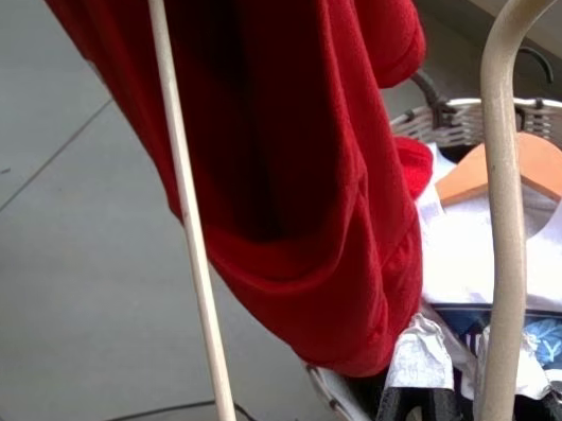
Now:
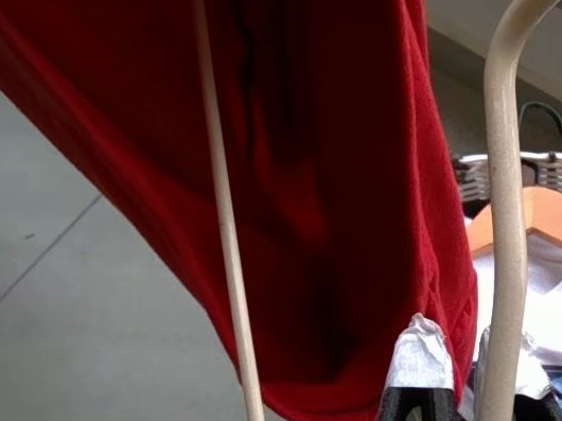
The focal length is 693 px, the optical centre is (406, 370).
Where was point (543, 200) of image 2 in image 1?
[529, 148]
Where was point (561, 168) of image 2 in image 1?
[547, 115]
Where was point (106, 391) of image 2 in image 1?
[84, 331]
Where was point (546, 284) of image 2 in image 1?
[528, 231]
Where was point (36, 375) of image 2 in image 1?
[12, 313]
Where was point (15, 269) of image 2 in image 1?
out of view
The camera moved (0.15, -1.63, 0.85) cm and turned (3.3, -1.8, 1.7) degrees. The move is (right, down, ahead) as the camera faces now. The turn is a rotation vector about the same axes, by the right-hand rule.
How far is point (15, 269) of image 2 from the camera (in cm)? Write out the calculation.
Same point in image 1: out of view, so can't triangulate
Depth ≈ 104.2 cm
